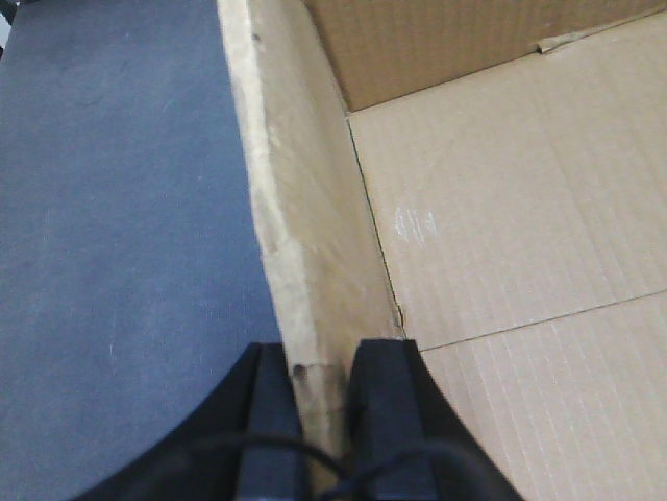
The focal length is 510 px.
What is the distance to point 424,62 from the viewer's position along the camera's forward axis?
31.1cm

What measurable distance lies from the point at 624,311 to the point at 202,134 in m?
0.476

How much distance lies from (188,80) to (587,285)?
541mm

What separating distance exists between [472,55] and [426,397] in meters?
0.276

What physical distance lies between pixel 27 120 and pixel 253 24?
70.0 centimetres

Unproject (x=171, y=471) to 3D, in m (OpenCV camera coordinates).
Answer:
(-0.019, 0.030, 0.065)

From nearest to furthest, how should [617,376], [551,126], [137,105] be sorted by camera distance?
[617,376] < [551,126] < [137,105]

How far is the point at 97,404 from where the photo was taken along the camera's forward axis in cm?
47.7

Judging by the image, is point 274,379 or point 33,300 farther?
point 33,300

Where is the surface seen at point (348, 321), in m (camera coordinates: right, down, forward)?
(0.006, 0.022, 0.124)

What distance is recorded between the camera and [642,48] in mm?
311

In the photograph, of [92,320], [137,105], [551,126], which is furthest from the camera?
[137,105]

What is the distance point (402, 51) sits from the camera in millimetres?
299

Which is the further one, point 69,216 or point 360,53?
point 69,216

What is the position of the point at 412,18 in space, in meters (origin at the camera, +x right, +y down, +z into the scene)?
(0.048, -0.113, 0.277)

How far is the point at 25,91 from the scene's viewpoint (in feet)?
2.373

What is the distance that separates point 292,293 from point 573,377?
22.1 centimetres

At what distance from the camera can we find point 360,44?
0.938 ft

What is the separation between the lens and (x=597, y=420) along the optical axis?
0.250 meters

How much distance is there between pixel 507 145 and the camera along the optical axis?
309mm

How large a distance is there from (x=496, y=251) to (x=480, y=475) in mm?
236

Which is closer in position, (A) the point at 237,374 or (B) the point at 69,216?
(A) the point at 237,374

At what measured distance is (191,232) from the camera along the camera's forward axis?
54.4cm
